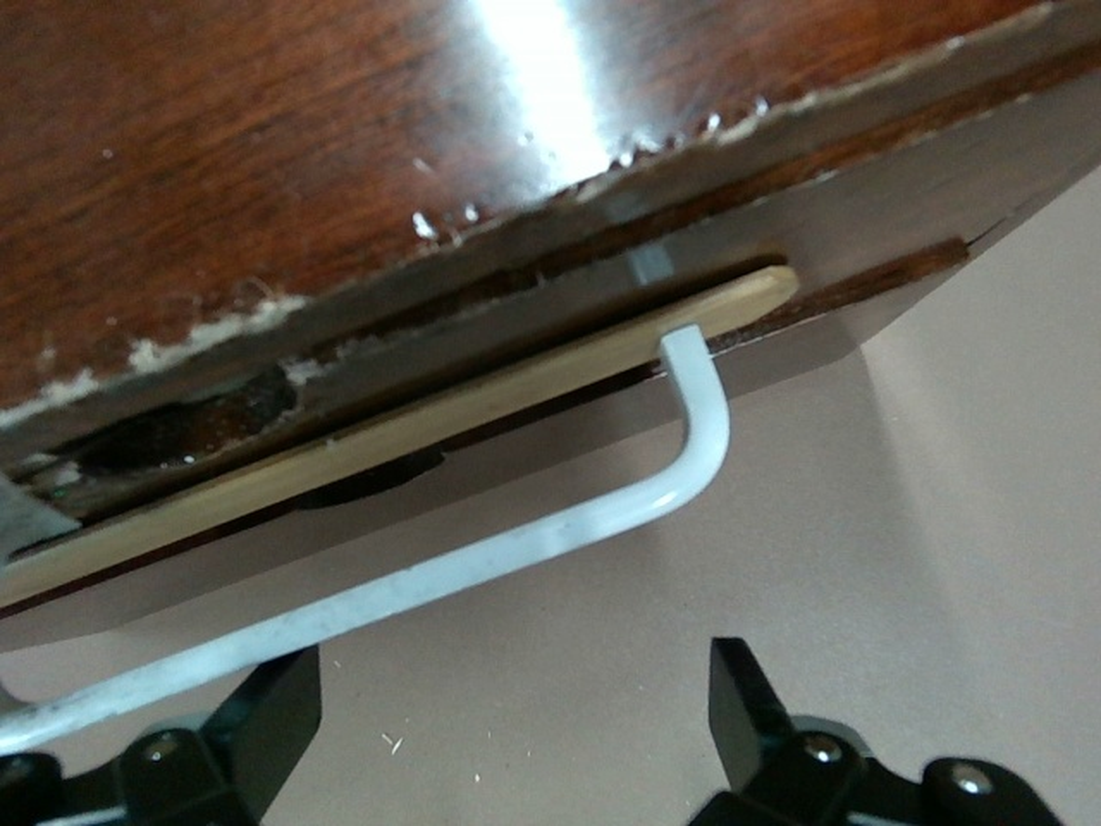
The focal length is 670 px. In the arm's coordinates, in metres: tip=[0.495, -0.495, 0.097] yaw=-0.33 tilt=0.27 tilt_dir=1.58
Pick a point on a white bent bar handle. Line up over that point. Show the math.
White bent bar handle: at (640, 503)
Where the gripper would land: (556, 618)
Gap right in the picture ≈ 0.032 m
Gap up in the picture ≈ 0.039 m
Picture right, in the arm's axes = (cos(yaw), sin(yaw)) = (cos(-0.33), sin(-0.33)) = (0.946, -0.324)
Picture up, in the arm's axes = (-sin(yaw), cos(yaw)) = (0.324, 0.946)
Move = gap right × picture right + gap up × picture up = 0.032 × (0.946, -0.324) + 0.039 × (0.324, 0.946) = (0.043, 0.027) m
New position = tip + move = (0.495, -0.495) + (0.043, 0.027) = (0.538, -0.468) m
Length of the move = √(0.043² + 0.027²) = 0.051 m
Lined up already (within 0.02 m)? 0.051 ≥ 0.02, so no
